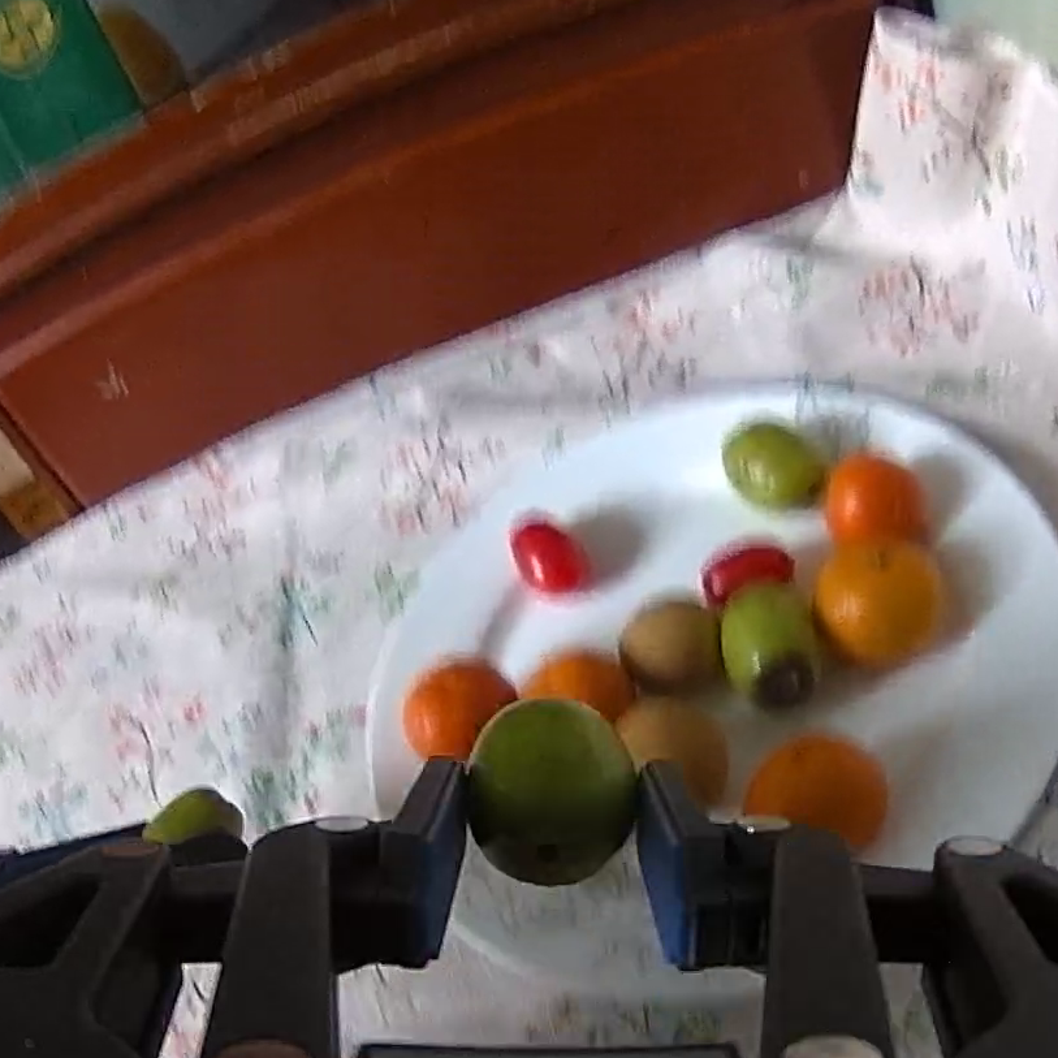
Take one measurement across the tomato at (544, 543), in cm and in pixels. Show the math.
Physical size ~ 2.7 cm
Opposite edges: (533, 515), (564, 594)
Size in the image = sqrt((564 - 533)**2 + (594 - 515)**2) = 85 px
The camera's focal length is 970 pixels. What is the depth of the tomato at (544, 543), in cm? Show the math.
Depth = focal length * physical size / size in the image = 970 * 2.7 / 85 = 30.8 cm
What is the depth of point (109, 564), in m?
0.436
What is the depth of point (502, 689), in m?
0.263
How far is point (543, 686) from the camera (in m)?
0.255
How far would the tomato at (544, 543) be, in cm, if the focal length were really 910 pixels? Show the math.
Depth = focal length * physical size / size in the image = 910 * 2.7 / 85 = 28.9 cm
